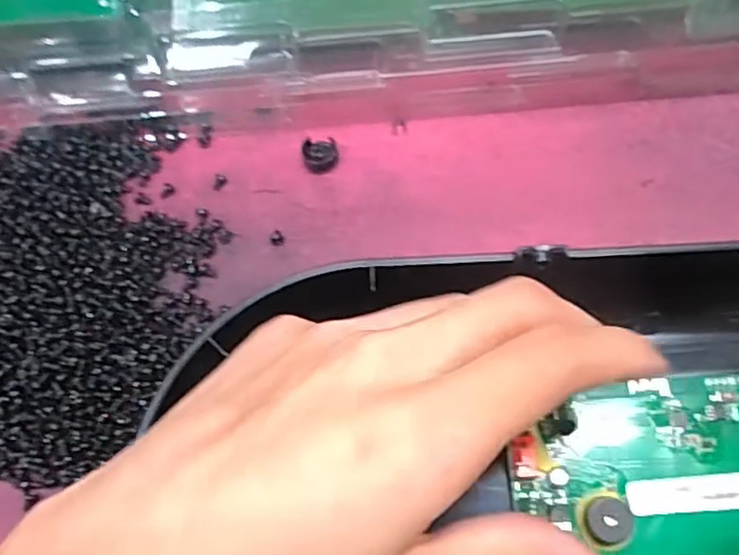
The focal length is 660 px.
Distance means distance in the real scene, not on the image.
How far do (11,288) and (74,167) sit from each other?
0.057 meters

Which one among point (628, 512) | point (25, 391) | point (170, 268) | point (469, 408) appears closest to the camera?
point (469, 408)

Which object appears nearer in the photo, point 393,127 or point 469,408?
point 469,408

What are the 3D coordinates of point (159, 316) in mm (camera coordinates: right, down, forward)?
(-79, 15, 248)

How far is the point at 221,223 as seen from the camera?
0.264m

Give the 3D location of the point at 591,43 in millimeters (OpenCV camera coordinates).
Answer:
(87, -92, 260)

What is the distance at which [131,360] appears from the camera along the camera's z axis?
0.787 ft

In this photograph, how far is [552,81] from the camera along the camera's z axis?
28.2cm

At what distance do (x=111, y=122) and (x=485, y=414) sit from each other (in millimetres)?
214

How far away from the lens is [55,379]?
231 mm

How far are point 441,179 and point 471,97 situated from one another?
0.134ft

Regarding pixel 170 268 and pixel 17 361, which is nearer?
pixel 17 361

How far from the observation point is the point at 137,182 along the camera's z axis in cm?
27.1

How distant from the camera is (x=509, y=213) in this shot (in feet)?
0.864

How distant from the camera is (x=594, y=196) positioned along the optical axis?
0.264m

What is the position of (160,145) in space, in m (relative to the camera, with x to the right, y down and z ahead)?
(-0.088, -0.056, 0.280)

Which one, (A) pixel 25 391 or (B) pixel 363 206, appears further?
(B) pixel 363 206

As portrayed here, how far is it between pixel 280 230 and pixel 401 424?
0.140m

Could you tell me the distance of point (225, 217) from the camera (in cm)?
26.5

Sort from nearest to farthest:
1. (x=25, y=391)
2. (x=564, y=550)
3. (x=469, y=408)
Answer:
(x=469, y=408) < (x=564, y=550) < (x=25, y=391)

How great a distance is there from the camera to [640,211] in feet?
0.855

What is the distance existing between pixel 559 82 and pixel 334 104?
0.096 metres

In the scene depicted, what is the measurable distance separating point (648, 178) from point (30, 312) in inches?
9.49
